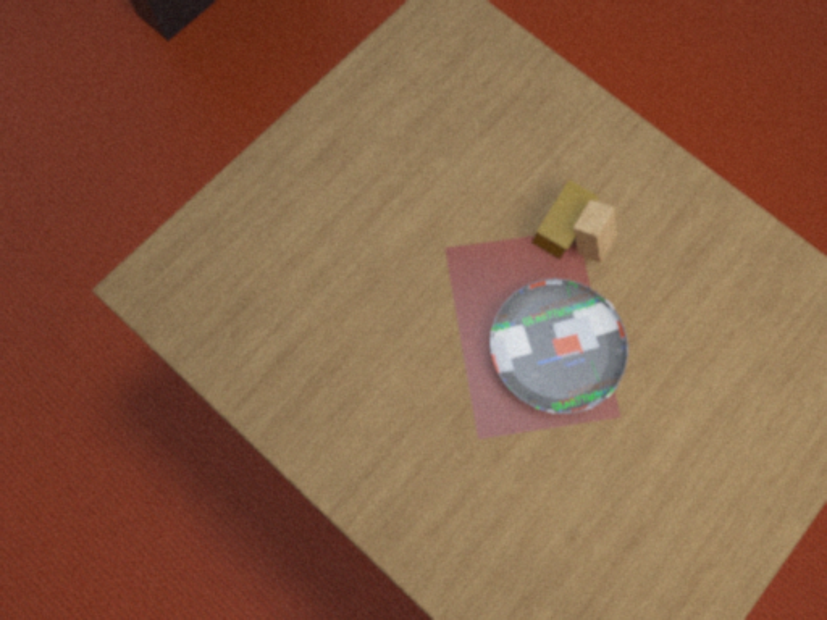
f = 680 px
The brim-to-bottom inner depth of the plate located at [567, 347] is 2 centimeters.
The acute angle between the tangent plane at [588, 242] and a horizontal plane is 89 degrees.
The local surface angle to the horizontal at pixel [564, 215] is 0 degrees.
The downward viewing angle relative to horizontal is 74 degrees.
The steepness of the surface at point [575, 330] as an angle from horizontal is 0 degrees.
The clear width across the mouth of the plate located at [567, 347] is 21 centimeters.
